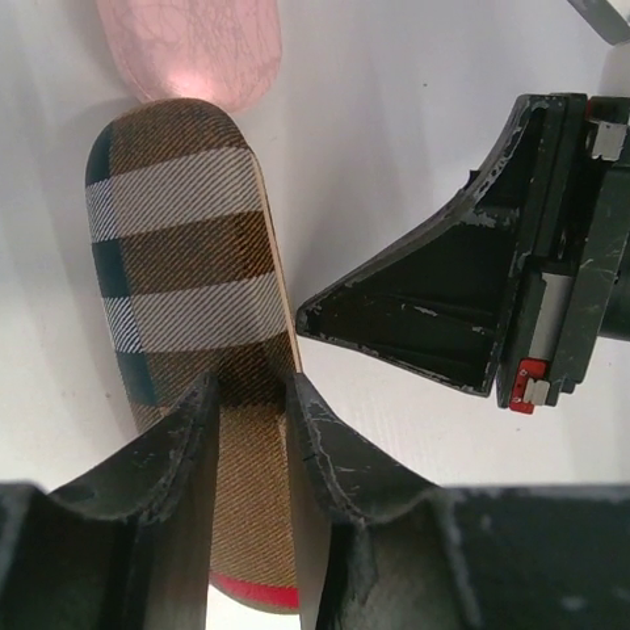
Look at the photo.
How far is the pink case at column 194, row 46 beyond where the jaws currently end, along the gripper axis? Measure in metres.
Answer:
0.100 m.
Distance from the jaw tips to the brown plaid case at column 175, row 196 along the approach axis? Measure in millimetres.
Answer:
31 mm.
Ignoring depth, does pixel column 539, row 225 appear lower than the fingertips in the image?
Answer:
No.
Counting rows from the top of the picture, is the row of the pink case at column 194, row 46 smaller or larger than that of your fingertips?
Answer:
Smaller.
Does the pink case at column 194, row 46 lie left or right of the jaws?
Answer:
Left.
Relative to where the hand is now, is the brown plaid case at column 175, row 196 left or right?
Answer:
Left.
